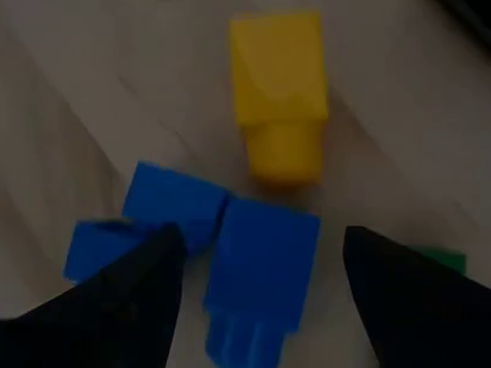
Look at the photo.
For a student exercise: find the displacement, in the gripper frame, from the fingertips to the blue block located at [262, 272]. Left: 0.1 inches, down: 0.5 inches, forward: 0.3 inches.
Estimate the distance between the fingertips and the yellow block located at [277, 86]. Approx. 2.0 inches.
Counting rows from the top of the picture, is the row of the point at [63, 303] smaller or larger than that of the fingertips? Larger.
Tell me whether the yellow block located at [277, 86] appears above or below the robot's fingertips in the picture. Above.
